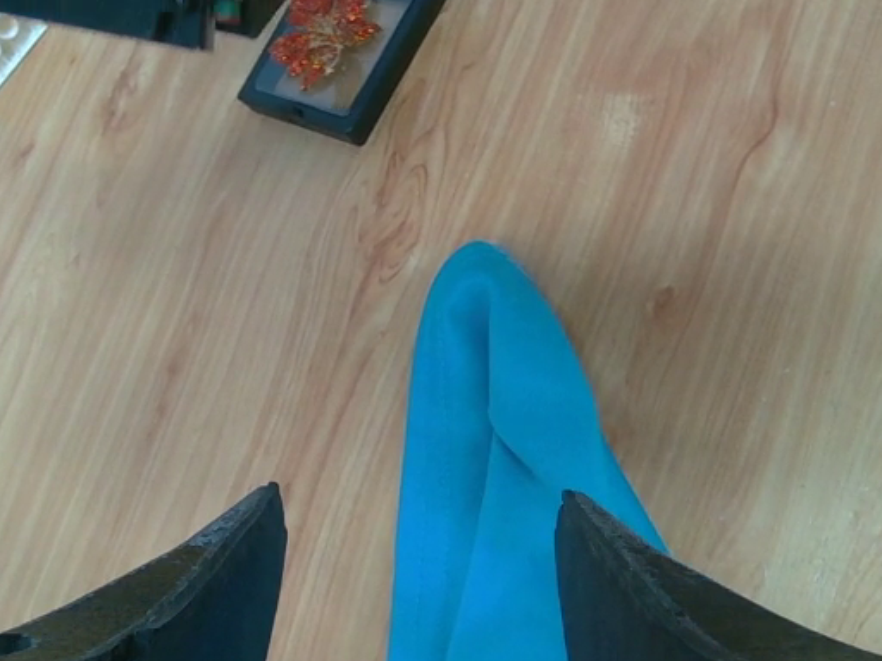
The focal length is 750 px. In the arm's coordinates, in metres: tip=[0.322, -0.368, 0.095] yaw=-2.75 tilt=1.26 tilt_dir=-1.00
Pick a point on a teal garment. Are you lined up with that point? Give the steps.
Teal garment: pixel (493, 395)
Where the gripper would land if it went straight down: (530, 548)
Error right in the image ≈ -0.006 m
Error up in the image ≈ 0.041 m
Image right, in the arm's axes = (cos(yaw), sin(yaw)) = (cos(-2.75), sin(-2.75)) = (-0.924, -0.382)
Image up, in the arm's axes = (-sin(yaw), cos(yaw)) = (0.382, -0.924)
Move = error right * image right + error up * image up = -0.006 * (-0.924, -0.382) + 0.041 * (0.382, -0.924) = (0.021, -0.036) m
New position = tip + move = (0.322, -0.368) + (0.021, -0.036) = (0.343, -0.404) m
Distance to move = sqrt(0.021^2 + (-0.036)^2) = 0.042 m
Lined up (within 0.02 m)? 0.042 >= 0.02, so no
